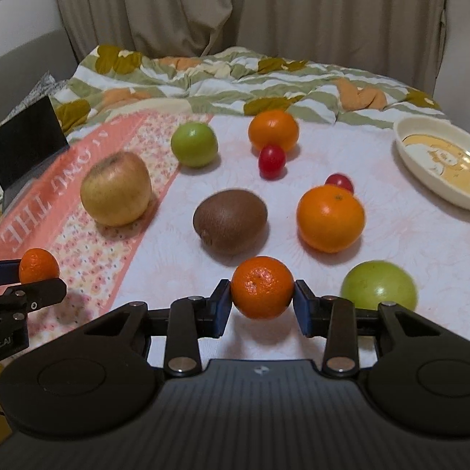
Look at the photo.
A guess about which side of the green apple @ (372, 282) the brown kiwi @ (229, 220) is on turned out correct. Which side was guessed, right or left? left
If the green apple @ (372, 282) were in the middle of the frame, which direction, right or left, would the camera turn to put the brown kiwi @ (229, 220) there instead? left
